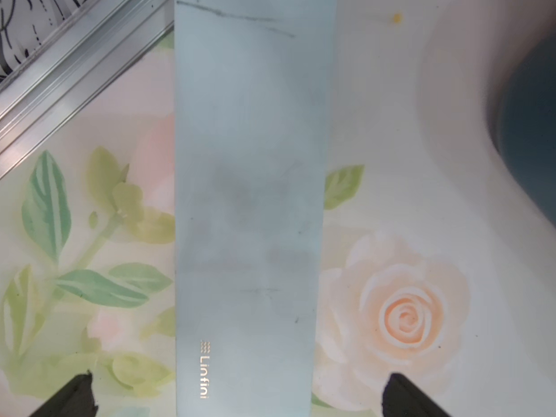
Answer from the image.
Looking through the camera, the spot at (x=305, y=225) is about 13.2 cm away.
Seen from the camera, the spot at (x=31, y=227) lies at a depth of 13.7 cm.
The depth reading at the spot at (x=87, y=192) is 13.9 cm.
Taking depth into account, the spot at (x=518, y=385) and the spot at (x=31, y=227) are 27.6 cm apart.
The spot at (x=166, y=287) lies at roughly 14.9 cm from the camera.
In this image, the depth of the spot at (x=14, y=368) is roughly 14.2 cm.
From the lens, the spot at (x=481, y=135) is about 16.5 cm away.
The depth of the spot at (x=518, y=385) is 18.4 cm.
